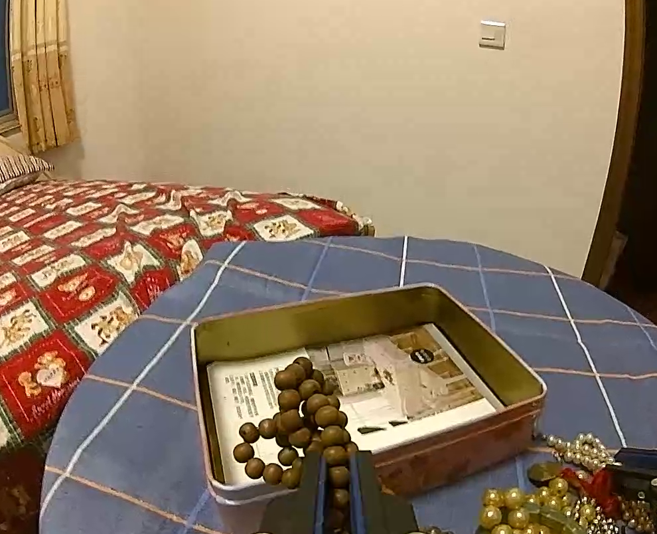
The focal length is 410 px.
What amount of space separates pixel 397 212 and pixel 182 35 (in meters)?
1.47

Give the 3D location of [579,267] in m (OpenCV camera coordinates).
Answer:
(0.885, -0.040, 1.260)

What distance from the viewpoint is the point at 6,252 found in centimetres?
63.5

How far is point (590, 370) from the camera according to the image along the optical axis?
29.9cm

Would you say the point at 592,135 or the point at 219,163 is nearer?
the point at 592,135

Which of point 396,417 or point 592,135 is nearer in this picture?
point 396,417

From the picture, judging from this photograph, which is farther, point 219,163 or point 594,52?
point 219,163

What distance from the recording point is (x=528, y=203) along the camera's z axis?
4.257ft

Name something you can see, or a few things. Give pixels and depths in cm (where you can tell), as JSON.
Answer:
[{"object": "printed leaflet", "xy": [396, 378], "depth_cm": 29.3}, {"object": "open pink tin", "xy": [491, 343], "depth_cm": 26.8}, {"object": "pearl necklace", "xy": [582, 448]}]

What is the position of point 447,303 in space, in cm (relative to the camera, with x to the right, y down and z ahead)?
(9.6, 2.7, 32.0)

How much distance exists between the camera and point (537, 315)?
0.38 meters

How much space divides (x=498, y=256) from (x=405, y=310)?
22.5 centimetres

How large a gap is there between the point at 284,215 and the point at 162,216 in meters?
0.21

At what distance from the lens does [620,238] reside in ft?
5.57

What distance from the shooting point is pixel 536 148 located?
1.21 meters

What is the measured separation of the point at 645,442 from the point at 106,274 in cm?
57.2

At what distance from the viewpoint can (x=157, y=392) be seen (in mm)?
270

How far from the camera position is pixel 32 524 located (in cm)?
25.9
